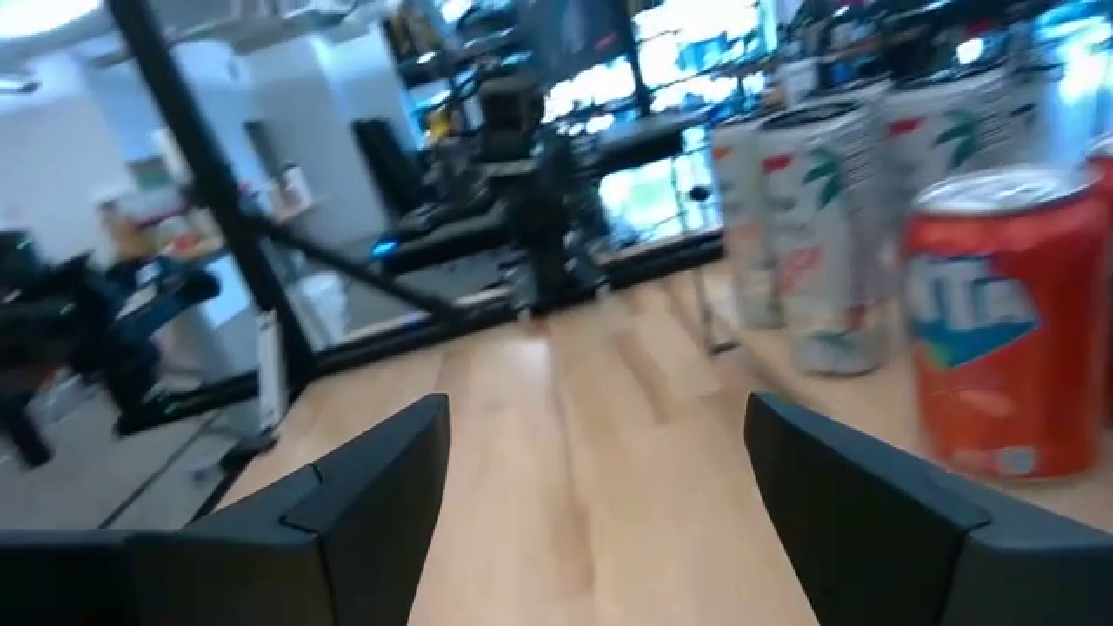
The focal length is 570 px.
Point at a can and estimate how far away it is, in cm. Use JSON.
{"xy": [1011, 223], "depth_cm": 19.9}
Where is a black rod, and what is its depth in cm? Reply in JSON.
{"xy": [167, 101], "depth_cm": 60.4}
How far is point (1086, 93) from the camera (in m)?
3.96
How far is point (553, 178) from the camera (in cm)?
53.3
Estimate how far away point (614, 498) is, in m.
0.38
